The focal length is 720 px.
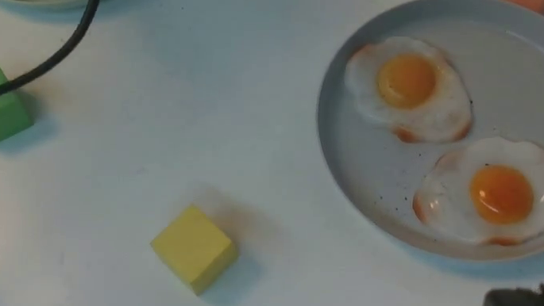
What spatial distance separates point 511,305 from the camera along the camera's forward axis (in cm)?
10.2

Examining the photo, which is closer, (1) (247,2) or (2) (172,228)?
(2) (172,228)

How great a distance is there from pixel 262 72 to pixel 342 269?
148 mm

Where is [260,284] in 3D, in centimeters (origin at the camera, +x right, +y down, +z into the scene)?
(-0.7, 8.0, 43.5)

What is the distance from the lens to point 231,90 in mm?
492

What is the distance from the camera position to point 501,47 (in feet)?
1.629

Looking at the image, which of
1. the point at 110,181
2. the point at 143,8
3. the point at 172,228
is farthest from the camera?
the point at 143,8

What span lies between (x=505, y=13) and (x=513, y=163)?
0.108 meters

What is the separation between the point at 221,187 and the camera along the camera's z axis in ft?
1.515

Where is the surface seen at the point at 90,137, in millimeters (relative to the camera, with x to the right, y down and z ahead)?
(-121, -10, 477)

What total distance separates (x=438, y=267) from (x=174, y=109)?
20.0 centimetres

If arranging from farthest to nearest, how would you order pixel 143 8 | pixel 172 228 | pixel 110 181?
1. pixel 143 8
2. pixel 110 181
3. pixel 172 228

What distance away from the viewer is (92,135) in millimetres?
478

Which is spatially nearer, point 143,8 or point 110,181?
point 110,181

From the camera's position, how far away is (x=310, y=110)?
485mm

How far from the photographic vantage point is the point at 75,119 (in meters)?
0.483

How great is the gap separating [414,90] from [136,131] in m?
0.185

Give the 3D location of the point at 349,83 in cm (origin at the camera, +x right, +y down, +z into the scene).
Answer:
(5.1, -4.6, 47.9)

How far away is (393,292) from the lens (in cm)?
43.2

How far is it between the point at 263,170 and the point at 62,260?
0.139m

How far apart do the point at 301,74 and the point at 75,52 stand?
160mm

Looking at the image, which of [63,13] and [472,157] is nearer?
[472,157]

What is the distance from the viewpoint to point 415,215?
448 millimetres
